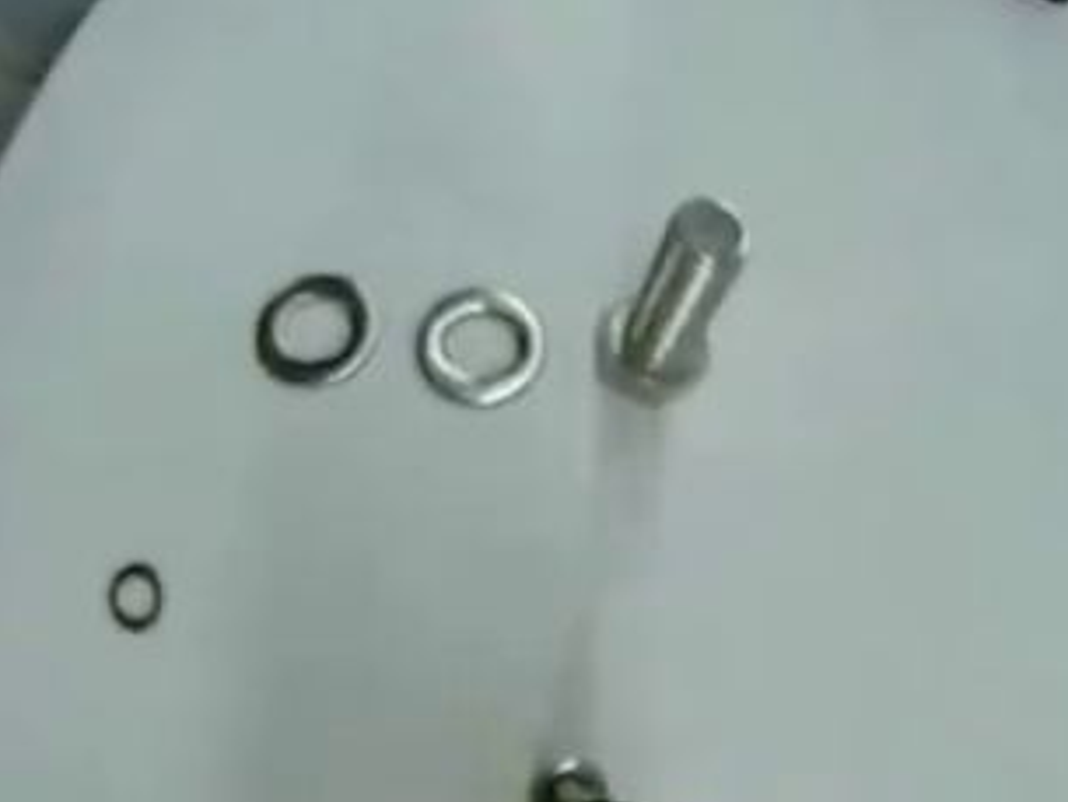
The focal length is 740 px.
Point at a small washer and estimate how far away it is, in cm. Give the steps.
Location: (470, 302)
Opposite edges: (418, 348), (541, 348)
Size in pixels = 541 - 418 = 123 px
Actual size ≈ 3.5 cm
Distance from the camera = focal length × actual size / size in pixels = 740 × 3.5 / 123 = 21.1 cm
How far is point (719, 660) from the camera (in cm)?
19.6
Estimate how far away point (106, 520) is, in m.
0.182
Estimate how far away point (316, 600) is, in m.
0.186
